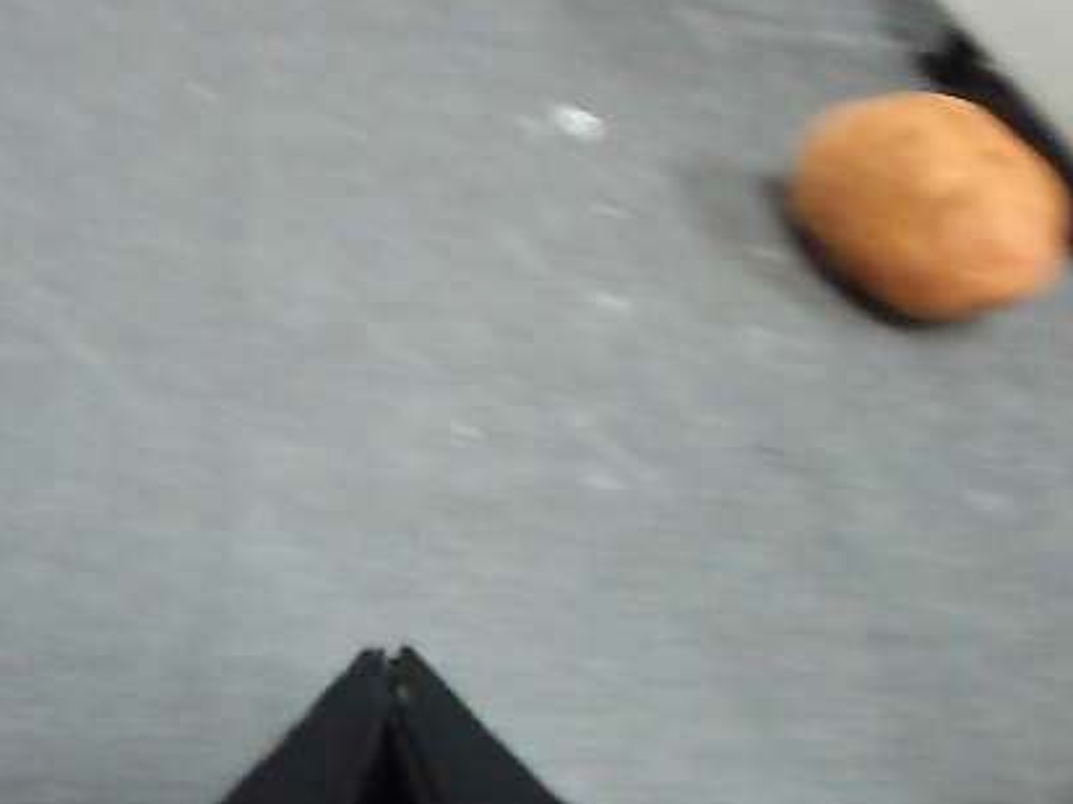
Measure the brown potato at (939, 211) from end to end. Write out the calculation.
True span ≈ 8.7 cm
Endpoints: (815, 123), (1042, 285)
Span in the image = sqrt((1042 - 815)^2 + (285 - 123)^2) = 279 px
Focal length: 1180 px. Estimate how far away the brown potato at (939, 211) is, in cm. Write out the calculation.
Distance = focal length * true span / span in the image = 1180 * 8.7 / 279 = 36.8 cm
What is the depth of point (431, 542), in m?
0.262
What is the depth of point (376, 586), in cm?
24.9
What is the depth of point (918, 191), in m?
0.351
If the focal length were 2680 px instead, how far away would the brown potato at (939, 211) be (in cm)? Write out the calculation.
Distance = focal length * true span / span in the image = 2680 * 8.7 / 279 = 83.6 cm
